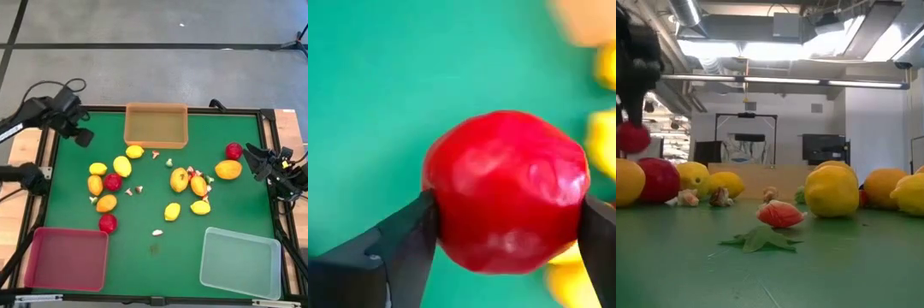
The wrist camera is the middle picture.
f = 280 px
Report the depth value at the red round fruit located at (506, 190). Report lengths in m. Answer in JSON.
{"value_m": 0.085}

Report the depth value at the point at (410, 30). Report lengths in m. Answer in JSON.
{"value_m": 0.225}

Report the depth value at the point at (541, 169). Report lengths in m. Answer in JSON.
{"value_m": 0.086}

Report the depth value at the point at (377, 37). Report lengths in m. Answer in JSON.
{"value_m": 0.222}

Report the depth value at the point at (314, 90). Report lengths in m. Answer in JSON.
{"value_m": 0.216}

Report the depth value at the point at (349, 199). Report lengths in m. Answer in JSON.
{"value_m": 0.225}

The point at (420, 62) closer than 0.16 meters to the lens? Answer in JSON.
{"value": false}

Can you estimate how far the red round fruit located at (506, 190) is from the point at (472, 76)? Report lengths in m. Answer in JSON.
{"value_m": 0.169}

